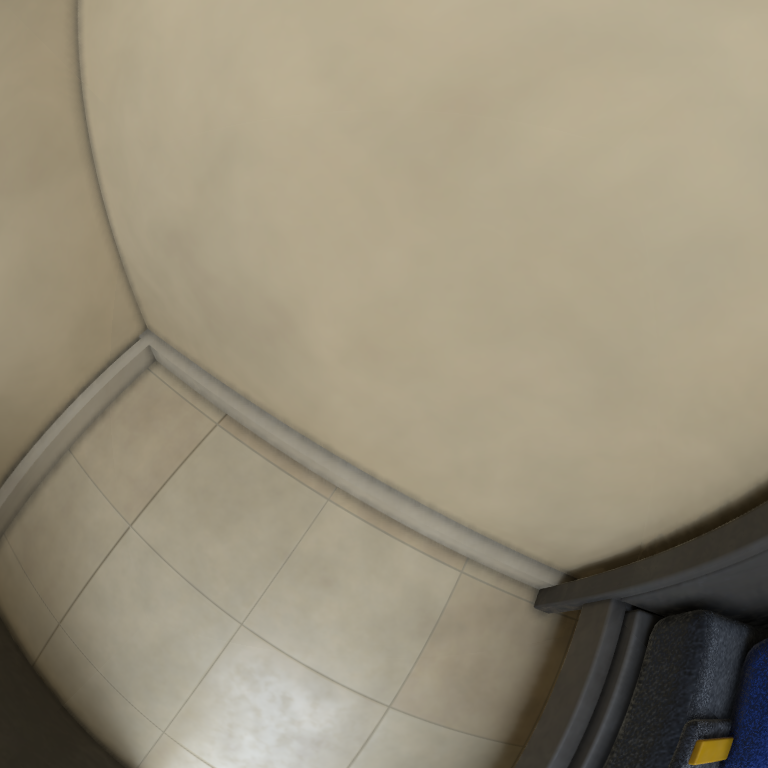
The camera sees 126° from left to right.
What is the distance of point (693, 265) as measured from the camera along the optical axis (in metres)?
0.247

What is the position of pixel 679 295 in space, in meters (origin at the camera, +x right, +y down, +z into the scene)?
(0.322, -0.096, 0.276)

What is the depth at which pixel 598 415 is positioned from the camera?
44.2 centimetres

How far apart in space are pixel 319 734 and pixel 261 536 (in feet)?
1.953

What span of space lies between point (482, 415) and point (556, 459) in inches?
6.20

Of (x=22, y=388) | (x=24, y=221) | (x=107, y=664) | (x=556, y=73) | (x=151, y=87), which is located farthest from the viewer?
(x=22, y=388)

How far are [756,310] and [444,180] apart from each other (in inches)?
15.42

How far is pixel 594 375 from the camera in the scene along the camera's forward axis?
405 mm

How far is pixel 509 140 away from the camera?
272mm

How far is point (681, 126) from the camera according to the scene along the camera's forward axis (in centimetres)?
16.8

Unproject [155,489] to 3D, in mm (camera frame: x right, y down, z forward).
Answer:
(-709, 327, 888)

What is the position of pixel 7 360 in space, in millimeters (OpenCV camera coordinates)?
(-1120, -70, 599)

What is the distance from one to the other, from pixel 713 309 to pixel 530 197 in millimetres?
244

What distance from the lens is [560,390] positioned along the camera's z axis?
1.481 ft

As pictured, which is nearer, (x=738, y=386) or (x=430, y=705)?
(x=738, y=386)

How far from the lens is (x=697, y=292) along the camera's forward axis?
260 mm

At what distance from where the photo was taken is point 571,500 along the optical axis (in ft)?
1.970

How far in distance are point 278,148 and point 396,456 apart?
67.1cm

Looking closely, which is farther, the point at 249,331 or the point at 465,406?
the point at 249,331

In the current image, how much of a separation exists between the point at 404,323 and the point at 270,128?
0.352 m

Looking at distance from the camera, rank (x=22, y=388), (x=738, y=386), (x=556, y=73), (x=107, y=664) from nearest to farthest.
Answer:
1. (x=556, y=73)
2. (x=738, y=386)
3. (x=107, y=664)
4. (x=22, y=388)

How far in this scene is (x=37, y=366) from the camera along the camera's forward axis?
719mm
